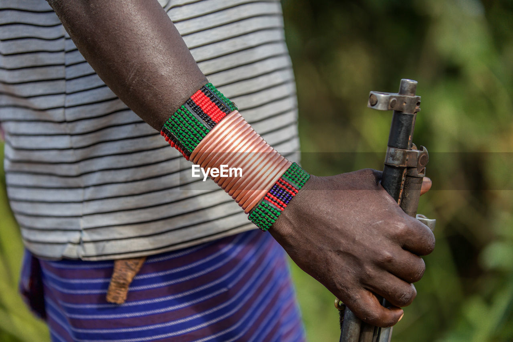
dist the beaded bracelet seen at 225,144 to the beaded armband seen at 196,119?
Roughly 4.4 cm.

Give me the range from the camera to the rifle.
Roughly 69.2 cm.

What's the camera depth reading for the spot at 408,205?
Roughly 70.5 cm.

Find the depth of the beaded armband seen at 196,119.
Roughly 66.4 cm.

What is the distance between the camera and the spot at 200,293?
Roughly 86.2 cm.

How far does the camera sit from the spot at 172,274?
Roughly 84.9 cm.

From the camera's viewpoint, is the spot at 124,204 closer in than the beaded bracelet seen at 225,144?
No.

